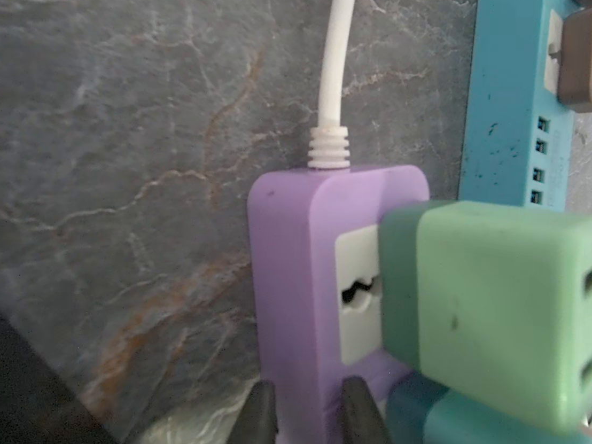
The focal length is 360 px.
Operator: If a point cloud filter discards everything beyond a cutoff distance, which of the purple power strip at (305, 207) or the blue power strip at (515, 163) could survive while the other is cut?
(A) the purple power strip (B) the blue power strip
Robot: (A) the purple power strip
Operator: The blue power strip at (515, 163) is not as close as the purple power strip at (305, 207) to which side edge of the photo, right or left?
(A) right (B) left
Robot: (B) left
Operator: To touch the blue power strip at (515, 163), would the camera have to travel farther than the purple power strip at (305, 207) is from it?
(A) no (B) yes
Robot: (B) yes
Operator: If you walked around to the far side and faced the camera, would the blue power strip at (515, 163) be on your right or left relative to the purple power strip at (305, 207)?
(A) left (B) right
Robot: (A) left
